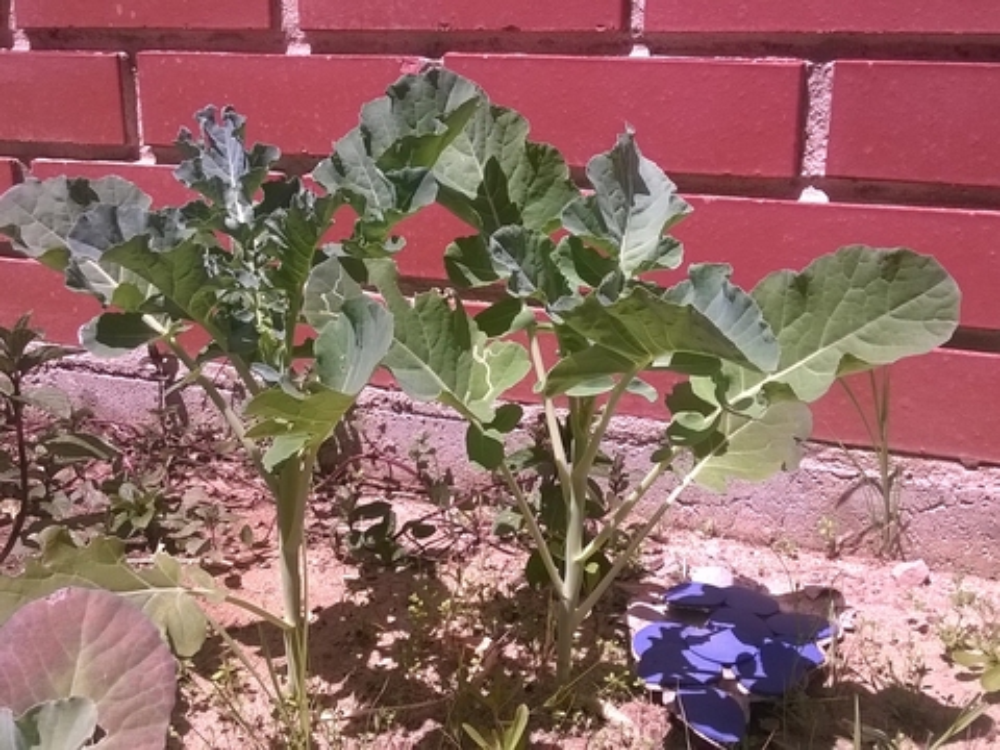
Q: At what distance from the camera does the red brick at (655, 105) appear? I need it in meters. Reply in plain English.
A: Looking through the camera, the red brick at (655, 105) is about 1.117 m away.
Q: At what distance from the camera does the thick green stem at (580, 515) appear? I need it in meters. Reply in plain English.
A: Looking through the camera, the thick green stem at (580, 515) is about 0.946 m away.
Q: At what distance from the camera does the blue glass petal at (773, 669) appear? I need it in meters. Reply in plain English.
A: Looking through the camera, the blue glass petal at (773, 669) is about 0.954 m away.
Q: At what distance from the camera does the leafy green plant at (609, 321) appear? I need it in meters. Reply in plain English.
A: Looking through the camera, the leafy green plant at (609, 321) is about 0.831 m away.
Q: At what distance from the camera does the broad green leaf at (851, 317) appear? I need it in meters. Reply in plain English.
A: Looking through the camera, the broad green leaf at (851, 317) is about 0.888 m away.
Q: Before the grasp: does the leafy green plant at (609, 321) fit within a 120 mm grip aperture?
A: no
